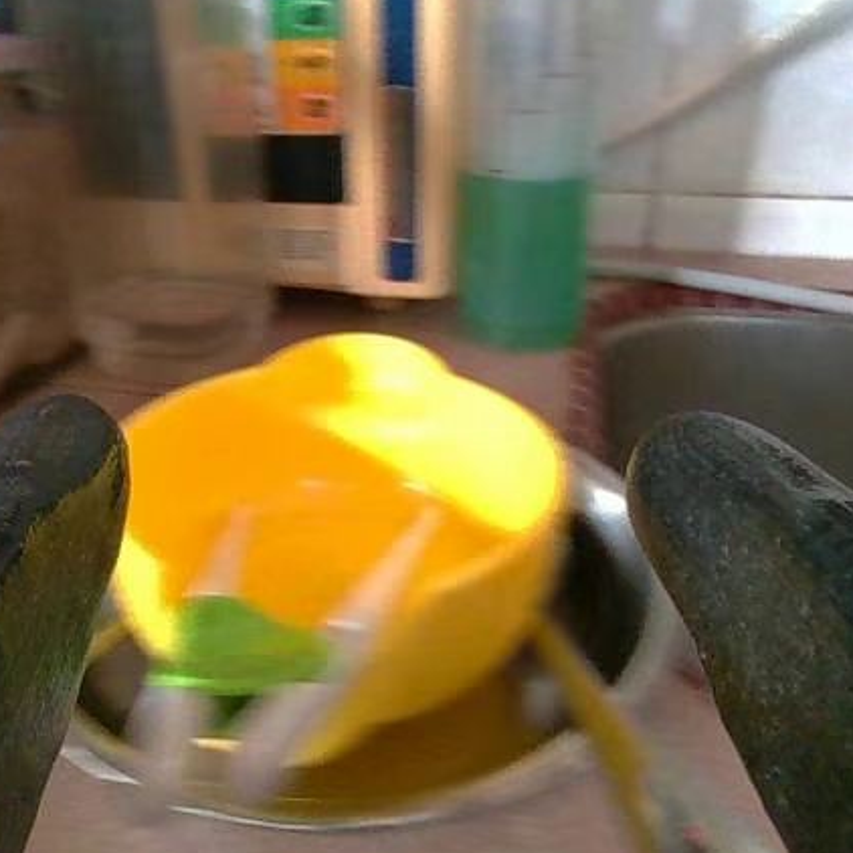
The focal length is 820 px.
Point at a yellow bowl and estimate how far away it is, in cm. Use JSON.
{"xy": [352, 431], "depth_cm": 24.6}
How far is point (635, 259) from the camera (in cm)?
50.4
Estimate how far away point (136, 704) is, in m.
0.175
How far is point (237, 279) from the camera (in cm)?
38.4
